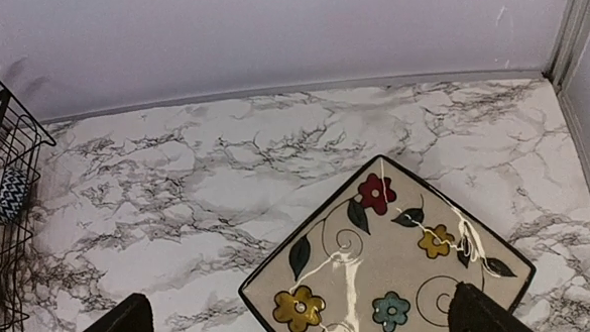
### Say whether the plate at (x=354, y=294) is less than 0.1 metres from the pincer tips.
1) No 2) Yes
1) No

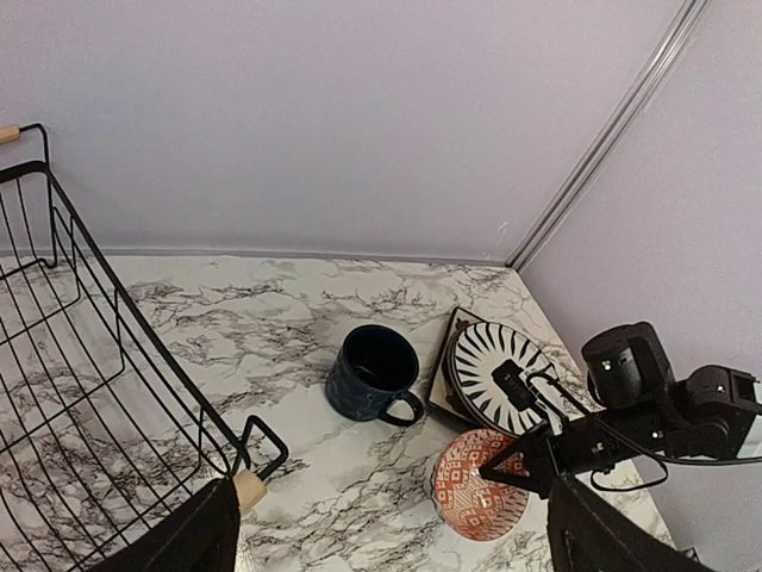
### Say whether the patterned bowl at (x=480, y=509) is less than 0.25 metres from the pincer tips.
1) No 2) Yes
1) No

